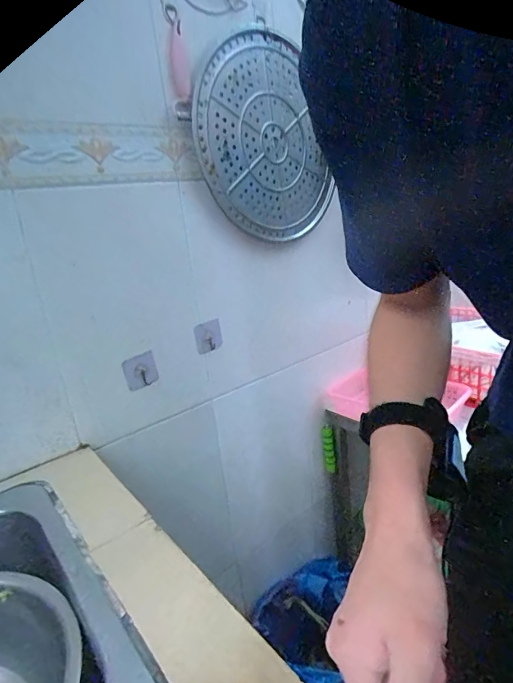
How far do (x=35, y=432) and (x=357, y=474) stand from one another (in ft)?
2.597

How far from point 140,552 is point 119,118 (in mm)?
598

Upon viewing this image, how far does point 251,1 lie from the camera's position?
0.723 meters

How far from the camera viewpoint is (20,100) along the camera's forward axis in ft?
1.879

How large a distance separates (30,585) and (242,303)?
562mm

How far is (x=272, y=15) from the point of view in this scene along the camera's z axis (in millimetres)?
751

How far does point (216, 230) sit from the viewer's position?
0.765 meters

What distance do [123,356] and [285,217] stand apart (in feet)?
1.367

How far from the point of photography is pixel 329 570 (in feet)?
3.478

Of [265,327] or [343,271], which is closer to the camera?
[265,327]

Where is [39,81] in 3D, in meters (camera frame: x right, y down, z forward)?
(-0.294, -0.352, 0.570)

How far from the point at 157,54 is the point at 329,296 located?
1.952ft

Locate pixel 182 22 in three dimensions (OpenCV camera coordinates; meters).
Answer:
(-0.115, -0.493, 0.650)

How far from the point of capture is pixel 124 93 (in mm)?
642

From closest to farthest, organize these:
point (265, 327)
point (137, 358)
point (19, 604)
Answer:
point (19, 604) < point (137, 358) < point (265, 327)

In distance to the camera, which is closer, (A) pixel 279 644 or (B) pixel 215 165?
(B) pixel 215 165

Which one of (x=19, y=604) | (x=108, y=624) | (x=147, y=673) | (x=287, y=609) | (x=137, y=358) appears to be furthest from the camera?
(x=287, y=609)

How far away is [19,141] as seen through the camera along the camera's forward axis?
56.8 centimetres

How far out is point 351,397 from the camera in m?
1.078

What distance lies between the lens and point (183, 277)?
2.440 ft

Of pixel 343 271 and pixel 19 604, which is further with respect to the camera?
pixel 343 271

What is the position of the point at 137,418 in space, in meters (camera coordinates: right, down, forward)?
(-0.202, 0.130, 0.715)

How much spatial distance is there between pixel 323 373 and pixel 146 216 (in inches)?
22.04
